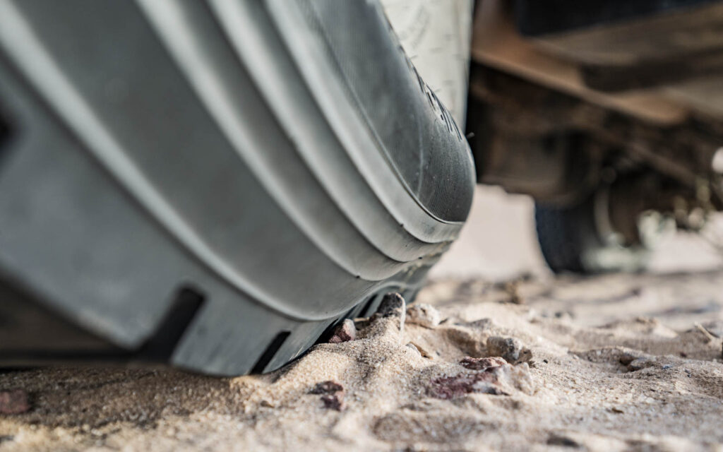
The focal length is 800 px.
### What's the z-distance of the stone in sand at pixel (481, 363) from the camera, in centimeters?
About 37.7 centimeters.

